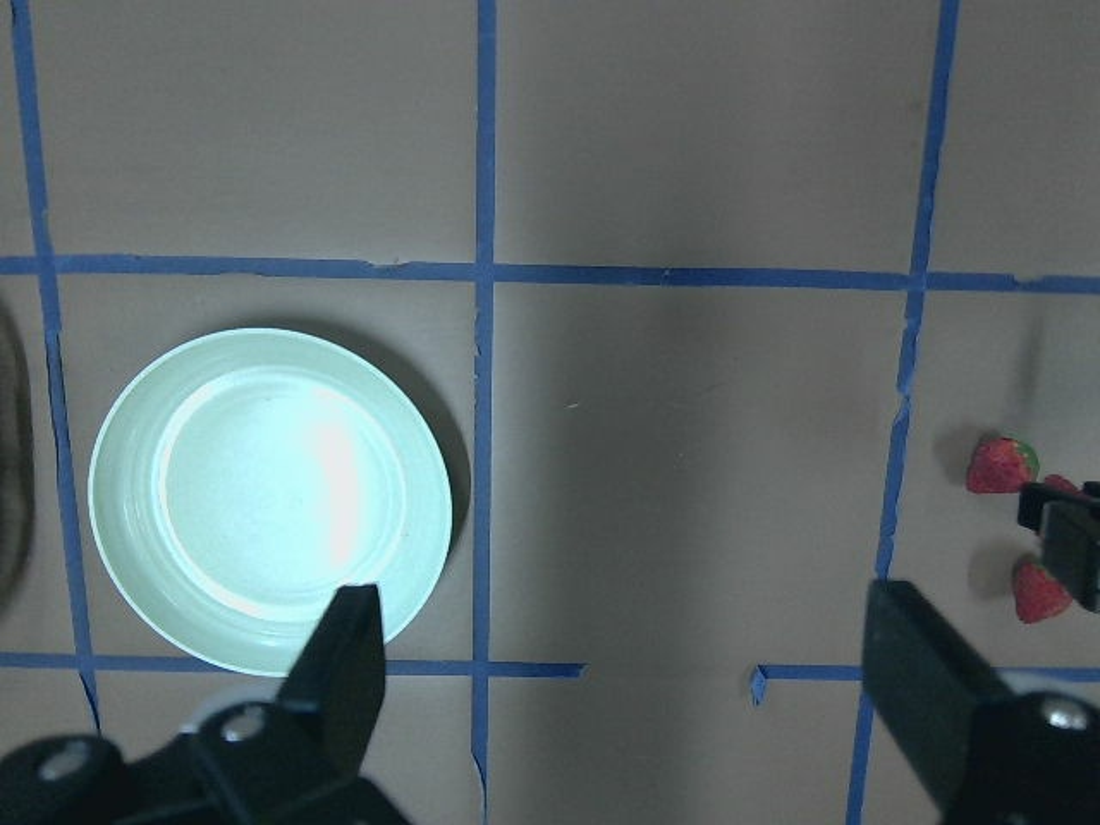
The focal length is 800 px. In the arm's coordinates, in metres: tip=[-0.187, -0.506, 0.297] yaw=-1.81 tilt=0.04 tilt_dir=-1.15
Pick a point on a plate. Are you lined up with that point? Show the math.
Plate: pixel (268, 473)
Spot straight below the gripper: (578, 384)
Offset right in the image: about -0.175 m
Offset up in the image: about -0.048 m
Image right, in the arm's axes = (cos(yaw), sin(yaw)) = (cos(-1.81), sin(-1.81)) = (-0.237, -0.972)
Image up, in the arm's axes = (-sin(yaw), cos(yaw)) = (0.972, -0.237)
Move = offset right * image right + offset up * image up = -0.175 * (-0.237, -0.972) + (-0.048) * (0.972, -0.237) = (-0.005, 0.181) m
Target = tip + move = (-0.187, -0.506) + (-0.005, 0.181) = (-0.192, -0.325) m
Length of the move = sqrt((-0.005)^2 + 0.181^2) = 0.181 m
Lined up (within 0.02 m)? 0.181 >= 0.02, so no
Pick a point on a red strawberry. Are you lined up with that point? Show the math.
Red strawberry: pixel (1002, 464)
Spot straight below the gripper: (578, 384)
Offset right in the image: about 0.230 m
Offset up in the image: about -0.044 m
Image right, in the arm's axes = (cos(yaw), sin(yaw)) = (cos(-1.81), sin(-1.81)) = (-0.237, -0.972)
Image up, in the arm's axes = (-sin(yaw), cos(yaw)) = (0.972, -0.237)
Move = offset right * image right + offset up * image up = 0.230 * (-0.237, -0.972) + (-0.044) * (0.972, -0.237) = (-0.097, -0.213) m
Target = tip + move = (-0.187, -0.506) + (-0.097, -0.213) = (-0.284, -0.719) m
Length of the move = sqrt((-0.097)^2 + (-0.213)^2) = 0.234 m
Lined up (within 0.02 m)? 0.234 >= 0.02, so no
